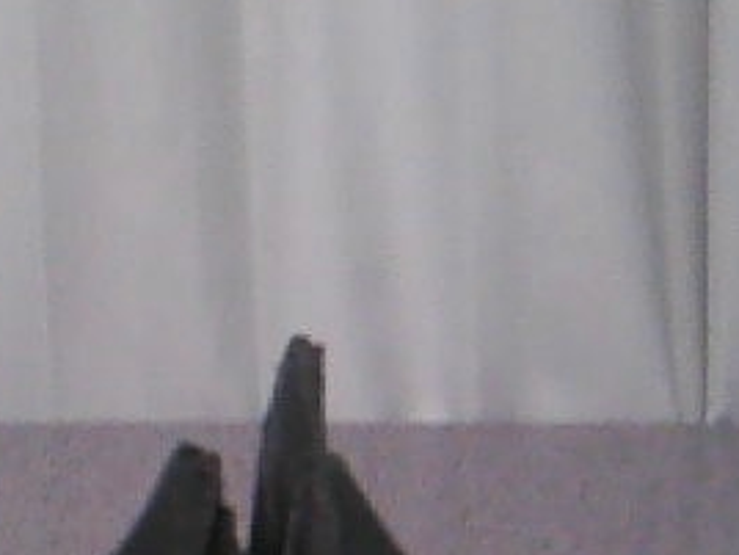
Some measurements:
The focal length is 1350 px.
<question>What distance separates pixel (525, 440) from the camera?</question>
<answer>77.5 centimetres</answer>
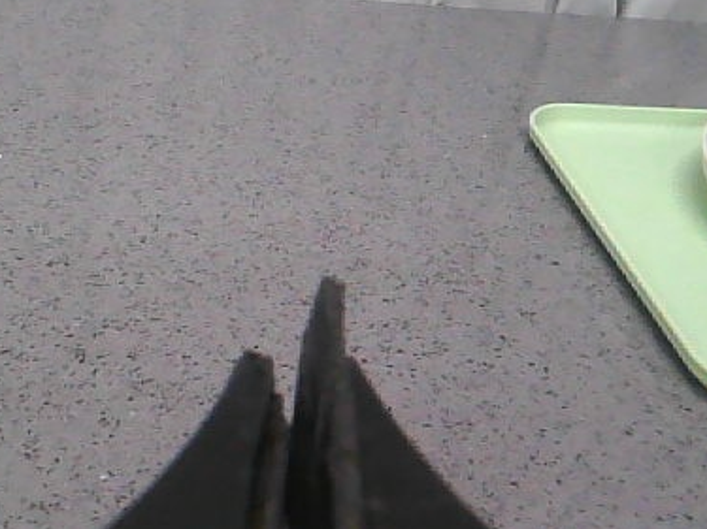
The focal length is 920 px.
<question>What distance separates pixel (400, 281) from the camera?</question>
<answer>42.9 centimetres</answer>
